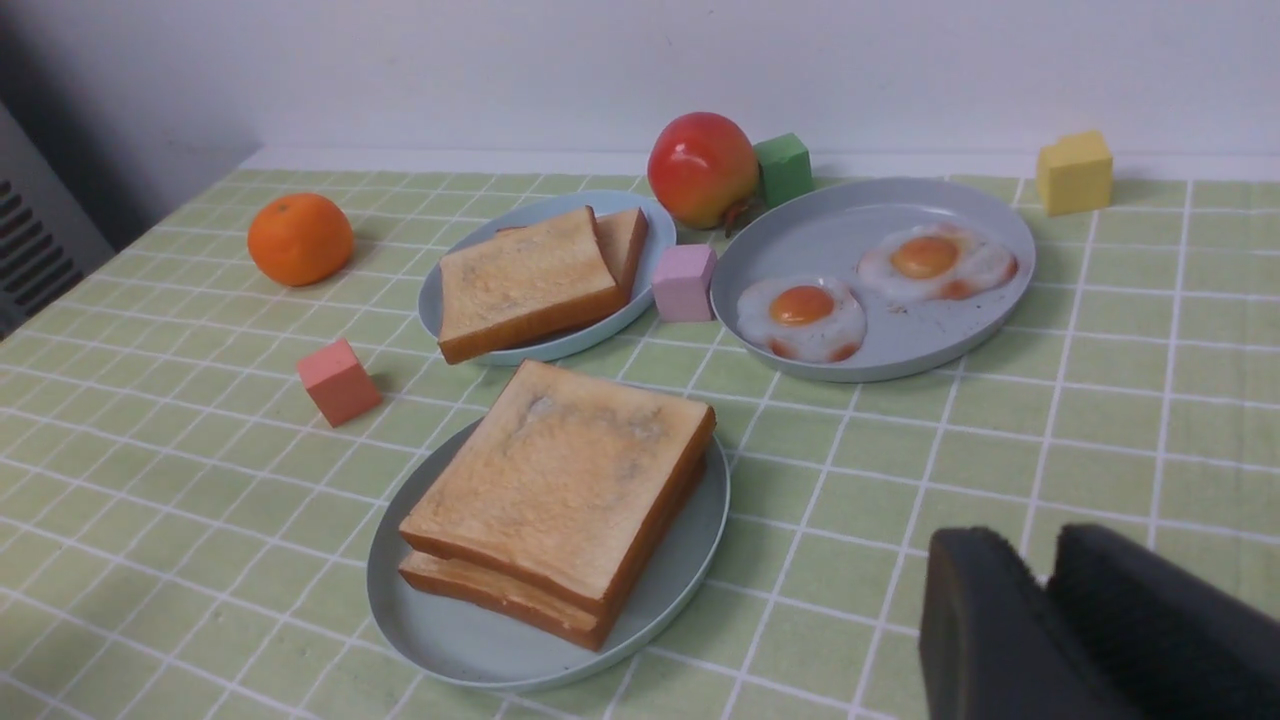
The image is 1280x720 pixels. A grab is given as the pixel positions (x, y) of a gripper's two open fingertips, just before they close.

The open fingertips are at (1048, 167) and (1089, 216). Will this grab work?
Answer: Yes

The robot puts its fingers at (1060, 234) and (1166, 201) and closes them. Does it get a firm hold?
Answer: No

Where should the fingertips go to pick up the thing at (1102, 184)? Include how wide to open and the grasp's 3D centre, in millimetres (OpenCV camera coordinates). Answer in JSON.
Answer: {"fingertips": [[1021, 196], [1123, 180]], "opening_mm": 58, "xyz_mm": [251, -115, 556]}

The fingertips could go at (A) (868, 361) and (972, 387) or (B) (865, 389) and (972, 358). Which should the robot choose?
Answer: A

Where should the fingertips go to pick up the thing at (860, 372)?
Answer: [[881, 415], [885, 352]]

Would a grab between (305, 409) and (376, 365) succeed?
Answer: Yes

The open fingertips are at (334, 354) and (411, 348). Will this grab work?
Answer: No

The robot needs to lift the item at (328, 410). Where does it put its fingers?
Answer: [[304, 415], [384, 371]]

